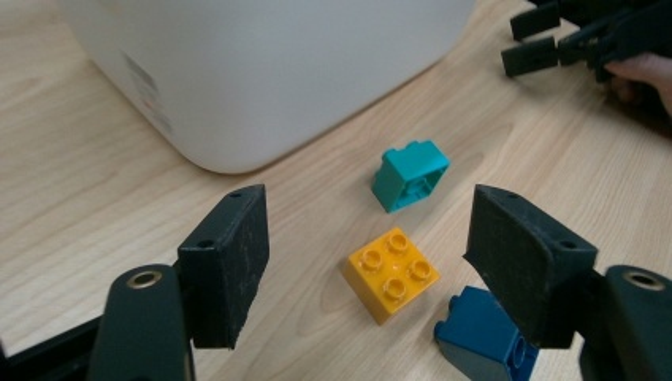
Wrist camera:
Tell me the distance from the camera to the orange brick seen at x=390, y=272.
15.6 cm
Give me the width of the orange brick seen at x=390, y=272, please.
3.5 cm
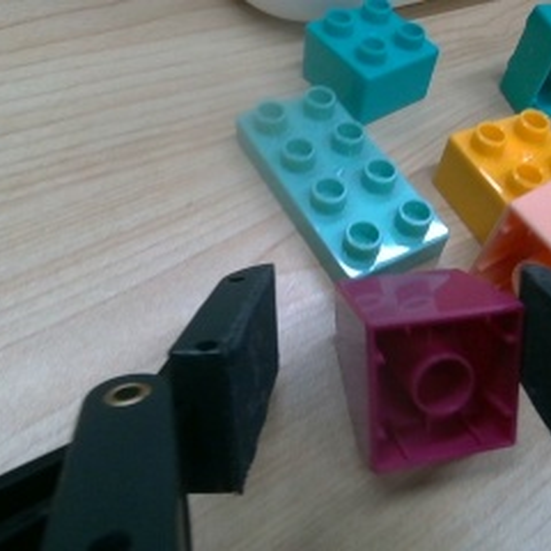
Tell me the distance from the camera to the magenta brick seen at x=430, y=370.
8.6 cm
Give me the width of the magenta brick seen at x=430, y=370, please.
2.6 cm
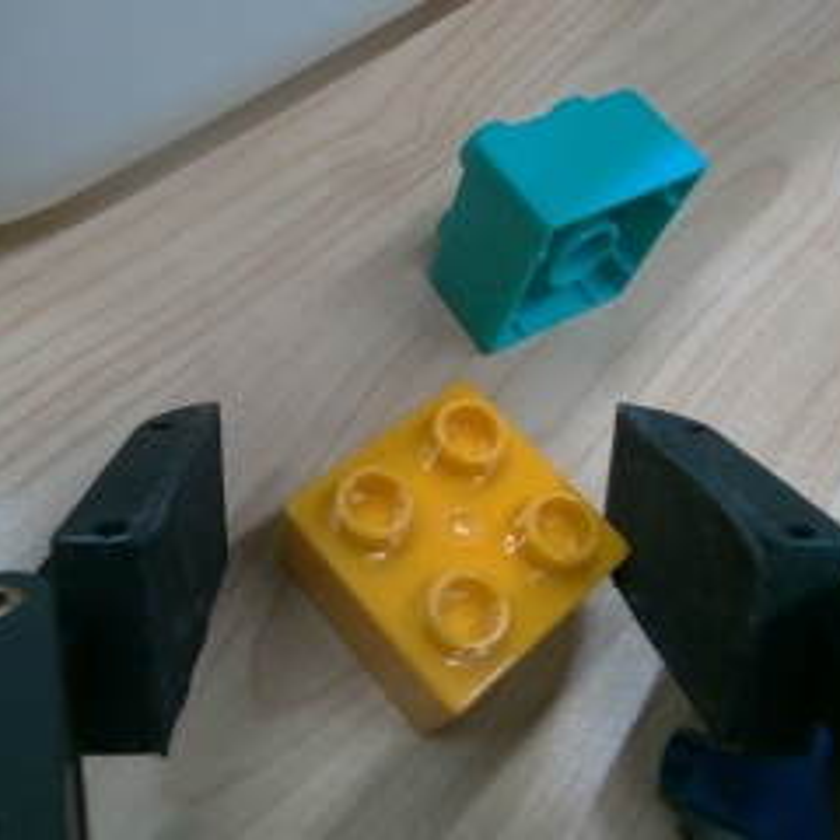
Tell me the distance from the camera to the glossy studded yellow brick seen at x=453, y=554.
9.2 cm
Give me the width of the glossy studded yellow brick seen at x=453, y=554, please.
3.5 cm
